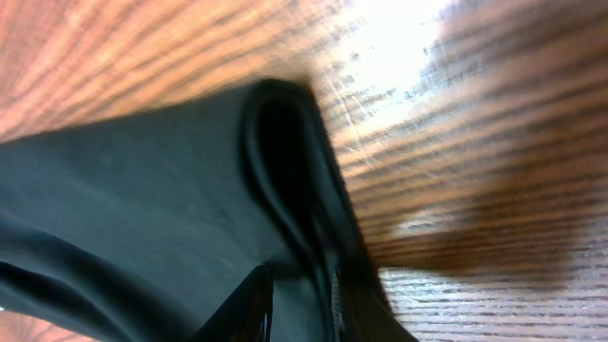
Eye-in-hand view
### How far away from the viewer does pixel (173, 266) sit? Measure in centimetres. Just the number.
14.7

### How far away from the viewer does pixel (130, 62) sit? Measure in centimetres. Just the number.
11.7

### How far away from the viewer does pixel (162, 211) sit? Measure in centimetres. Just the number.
13.1

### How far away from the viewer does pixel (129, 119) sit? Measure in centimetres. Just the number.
12.8

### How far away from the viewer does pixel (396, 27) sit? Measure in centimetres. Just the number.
7.1

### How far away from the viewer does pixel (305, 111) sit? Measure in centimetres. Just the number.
8.8

